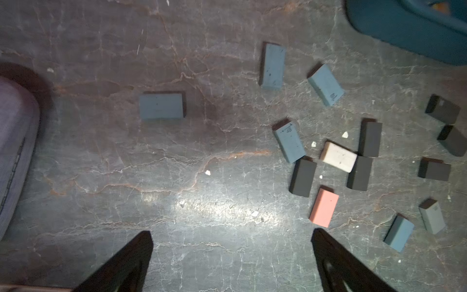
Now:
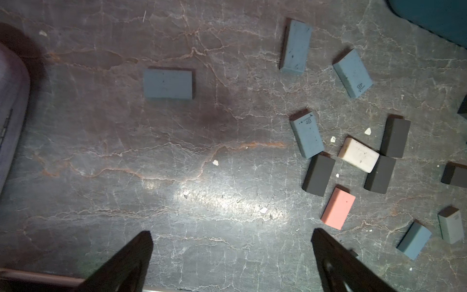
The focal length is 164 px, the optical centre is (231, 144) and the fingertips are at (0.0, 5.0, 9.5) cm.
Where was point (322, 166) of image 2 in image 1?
[305, 169]
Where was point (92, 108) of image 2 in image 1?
[94, 131]
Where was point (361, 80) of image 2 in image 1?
[333, 90]
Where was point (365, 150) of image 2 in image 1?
[344, 151]
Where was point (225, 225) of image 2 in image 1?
[220, 230]
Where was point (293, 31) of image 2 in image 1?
[269, 53]
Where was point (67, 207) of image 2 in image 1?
[73, 223]
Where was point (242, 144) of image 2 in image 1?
[231, 154]
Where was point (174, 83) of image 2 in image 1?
[167, 104]
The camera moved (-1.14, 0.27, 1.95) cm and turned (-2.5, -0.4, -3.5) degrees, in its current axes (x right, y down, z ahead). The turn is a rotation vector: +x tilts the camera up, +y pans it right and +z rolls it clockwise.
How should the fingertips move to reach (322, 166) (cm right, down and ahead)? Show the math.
Match in image 1: (305, 169)
Lens distortion: small
With the camera's turn undone = (305, 169) rotated by (2.5, 0.4, 3.5) degrees = (304, 166)
Parallax in x = 304 - 322 = -18 px
Pixels from centre = 304 - 231 = 73 px
Depth = (focal length * move right - pixels from centre * move ahead) / parallax = (164 * (-1.14) - 73 * 1.95) / (-18) = (-186.96 - 142.35) / (-18) = -329.31 / (-18) = 18.3 cm
Right of the camera ≈ 10.1 cm
Down from the camera ≈ 2.3 cm
From the fingertips = (right, down, depth) - fingertips = (10.1, 2.3, 18.3) - (0.0, 5.0, 9.5) = (10.1, -2.7, 8.8) cm
If I closed now, would that point be between the fingertips? no
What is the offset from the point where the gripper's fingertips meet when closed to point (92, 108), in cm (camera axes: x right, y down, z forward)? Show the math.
Match in image 1: (94, 131)
Lens distortion: small
With the camera's turn undone = (94, 131) rotated by (2.5, 0.4, 3.5) degrees = (96, 116)
Parallax in y = 116 - 108 = 8 px, too small to triangulate
Depth ≈ 15.7 cm
Right of the camera ≈ -13.4 cm
Down from the camera ≈ -3.3 cm
From the fingertips = (right, down, depth) - fingertips = (-13.4, -3.3, 15.7) - (0.0, 5.0, 9.5) = (-13.4, -8.3, 6.2) cm
If I closed now, would that point be between the fingertips? no
